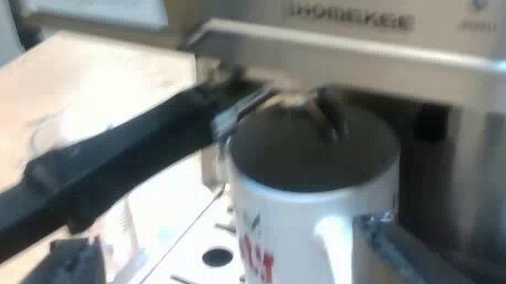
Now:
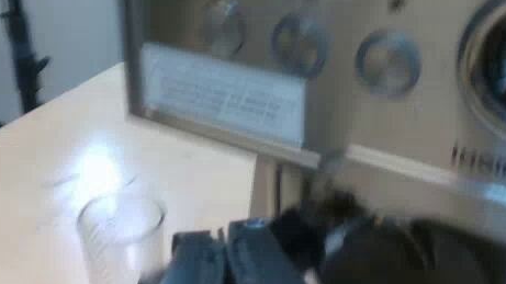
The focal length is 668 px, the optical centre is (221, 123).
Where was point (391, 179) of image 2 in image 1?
[246, 48]
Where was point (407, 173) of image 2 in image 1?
[258, 39]
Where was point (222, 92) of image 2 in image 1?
out of view
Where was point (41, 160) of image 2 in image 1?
[23, 102]
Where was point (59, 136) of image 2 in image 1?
[41, 77]
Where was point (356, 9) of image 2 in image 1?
out of view
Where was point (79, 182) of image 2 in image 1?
[60, 118]
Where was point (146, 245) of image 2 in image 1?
hidden
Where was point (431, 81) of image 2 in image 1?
out of view
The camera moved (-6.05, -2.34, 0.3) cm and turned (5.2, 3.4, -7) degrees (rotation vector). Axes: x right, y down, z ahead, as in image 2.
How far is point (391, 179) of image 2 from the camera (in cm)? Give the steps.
Same point in image 1: (246, 48)
Lens distortion: small
With the camera's turn undone = (246, 48) rotated by (-5.2, -3.4, 7) degrees = (212, 110)
Parallax in x = 212 - 391 = -179 px
Pixels from centre = 212 - 221 = -9 px
Depth = (focal length · move right - pixels from centre · move ahead) / parallax = (668 · (-6.05) - (-9) · 0.3) / (-179) = (-4041.4 - (-2.7)) / (-179) = -4038.7 / (-179) = 22.6 cm
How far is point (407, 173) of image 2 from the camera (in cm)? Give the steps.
Same point in image 1: (258, 39)
Lens distortion: small
With the camera's turn undone = (258, 39) rotated by (-5.2, -3.4, 7) degrees = (224, 103)
Parallax in x = 224 - 407 = -183 px
Pixels from centre = 224 - 221 = 3 px
Depth = (focal length · move right - pixels from centre · move ahead) / parallax = (668 · (-6.05) - 3 · 0.3) / (-183) = (-4041.4 - 0.9) / (-183) = -4042.3 / (-183) = 22.1 cm
